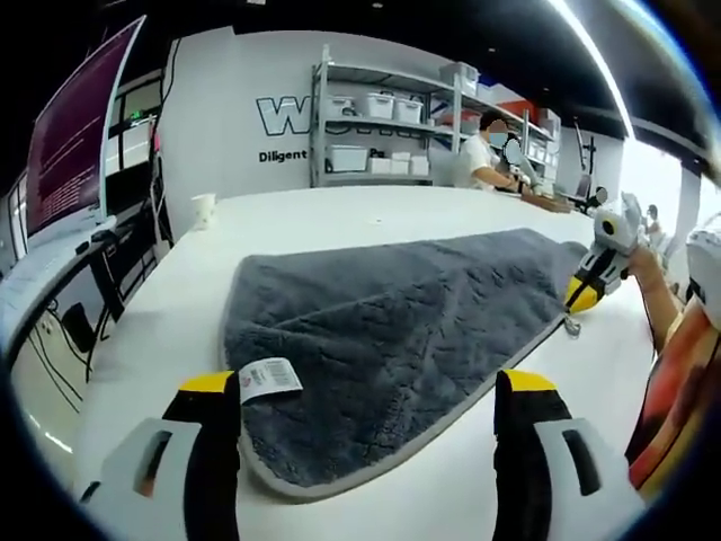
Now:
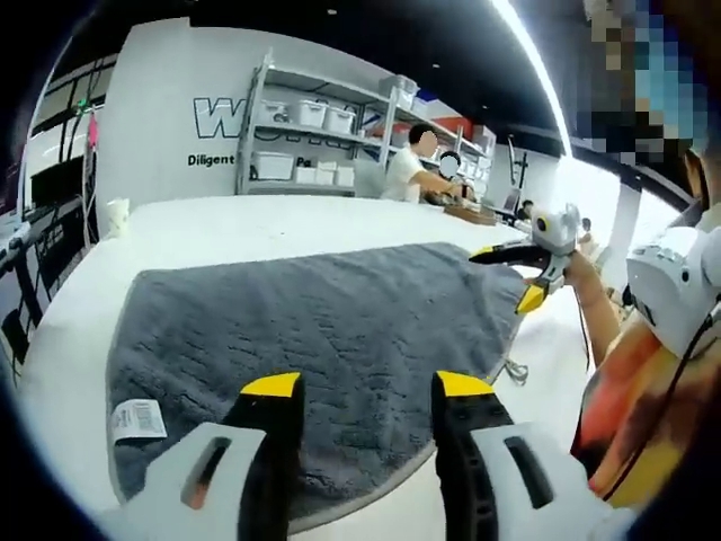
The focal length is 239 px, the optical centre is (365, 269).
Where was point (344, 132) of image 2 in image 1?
[414, 122]
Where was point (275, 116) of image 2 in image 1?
[343, 110]
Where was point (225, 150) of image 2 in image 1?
[297, 145]
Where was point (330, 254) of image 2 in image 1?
[430, 240]
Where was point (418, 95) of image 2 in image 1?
[480, 81]
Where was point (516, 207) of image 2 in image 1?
[588, 194]
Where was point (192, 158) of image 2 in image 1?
[263, 155]
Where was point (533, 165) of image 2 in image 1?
[601, 148]
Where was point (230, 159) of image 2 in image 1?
[302, 154]
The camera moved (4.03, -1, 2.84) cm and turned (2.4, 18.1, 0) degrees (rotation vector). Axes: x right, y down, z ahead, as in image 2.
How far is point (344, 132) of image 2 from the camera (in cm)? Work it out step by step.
Match in image 1: (414, 122)
Lens distortion: too large to triangulate
Depth by eye ≈ 217.6 cm
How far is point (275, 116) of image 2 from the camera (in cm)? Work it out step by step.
Match in image 1: (343, 110)
Lens distortion: too large to triangulate
Depth by eye ≈ 172.1 cm
